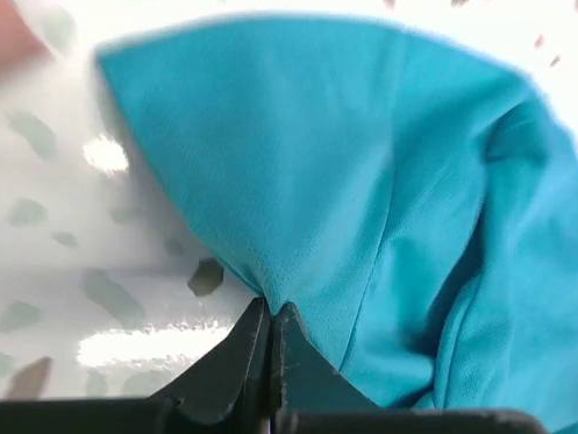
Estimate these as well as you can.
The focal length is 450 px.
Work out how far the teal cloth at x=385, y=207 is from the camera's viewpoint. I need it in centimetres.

22.4

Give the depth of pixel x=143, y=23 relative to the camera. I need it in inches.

6.9

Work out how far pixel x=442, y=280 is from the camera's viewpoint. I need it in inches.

9.6

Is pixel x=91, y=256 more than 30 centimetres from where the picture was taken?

no

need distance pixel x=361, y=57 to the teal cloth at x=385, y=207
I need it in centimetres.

7.3

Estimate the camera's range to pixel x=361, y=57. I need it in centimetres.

21.7

